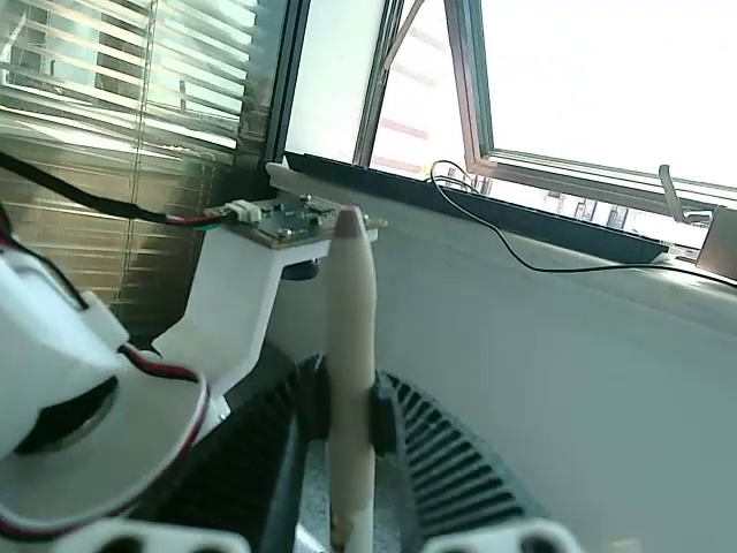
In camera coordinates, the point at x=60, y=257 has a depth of 608mm.
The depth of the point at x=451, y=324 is 542mm.
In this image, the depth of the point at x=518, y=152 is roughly 984mm.
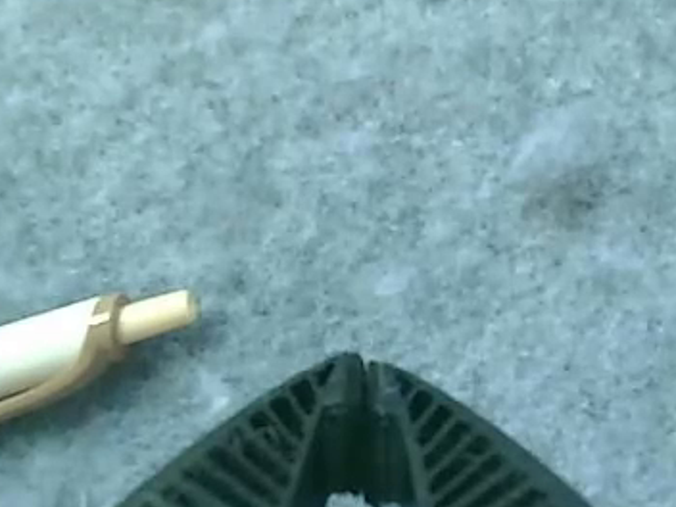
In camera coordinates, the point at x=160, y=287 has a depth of 141mm.
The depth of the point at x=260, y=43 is 145mm.
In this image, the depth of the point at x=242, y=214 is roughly 141mm.
